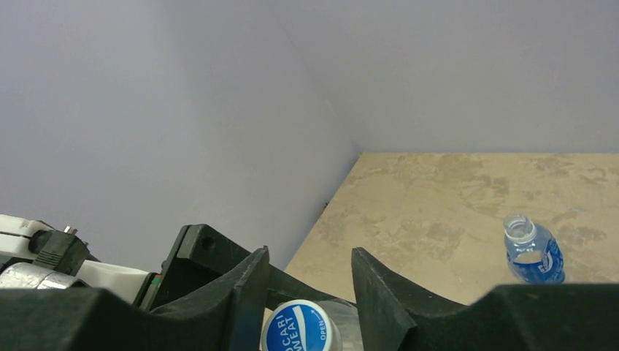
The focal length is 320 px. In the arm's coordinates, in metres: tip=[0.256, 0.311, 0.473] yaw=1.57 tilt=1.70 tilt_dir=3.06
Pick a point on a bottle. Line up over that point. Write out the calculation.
Bottle: at (533, 252)
Spot straight below the gripper: below the picture
Error right in the picture ≈ 0.135 m
Error up in the picture ≈ 0.155 m
Picture right, in the arm's axes = (cos(yaw), sin(yaw)) = (cos(1.57), sin(1.57)) = (0.001, 1.000)
Picture up, in the arm's axes = (-sin(yaw), cos(yaw)) = (-1.000, 0.001)
Move = error right × picture right + error up × picture up = 0.135 × (0.001, 1.000) + 0.155 × (-1.000, 0.001) = (-0.155, 0.135) m
Goal = tip + move = (0.256, 0.311) + (-0.155, 0.135) = (0.101, 0.446) m
Distance to move = √((-0.155)² + 0.135²) = 0.206 m
Lined up before moving (within 0.02 m)? 0.206 ≥ 0.02, so no
